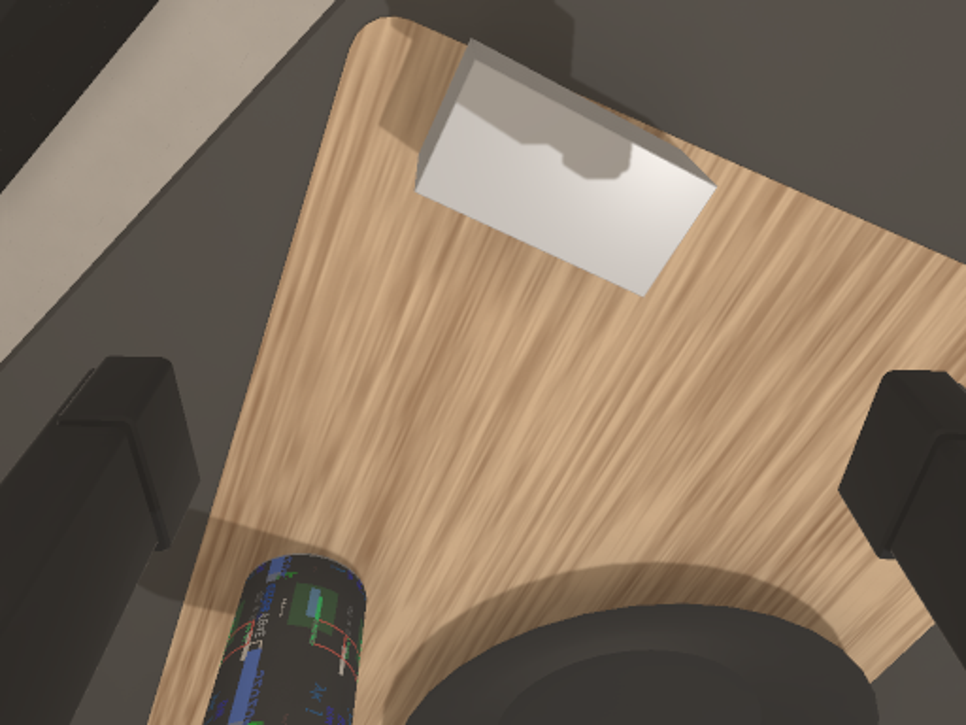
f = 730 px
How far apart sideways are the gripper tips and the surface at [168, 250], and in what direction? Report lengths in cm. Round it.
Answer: Should be 11 cm to the left.
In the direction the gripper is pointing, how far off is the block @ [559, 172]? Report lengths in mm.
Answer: 97 mm along the approach axis.
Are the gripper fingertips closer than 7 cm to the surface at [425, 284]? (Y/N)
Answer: N
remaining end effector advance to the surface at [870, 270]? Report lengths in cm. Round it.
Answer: The surface at [870, 270] is 14 cm ahead.
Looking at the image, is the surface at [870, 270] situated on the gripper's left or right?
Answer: Right, judging by the image.
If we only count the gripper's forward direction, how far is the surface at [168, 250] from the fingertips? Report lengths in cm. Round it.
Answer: Still 13 cm.
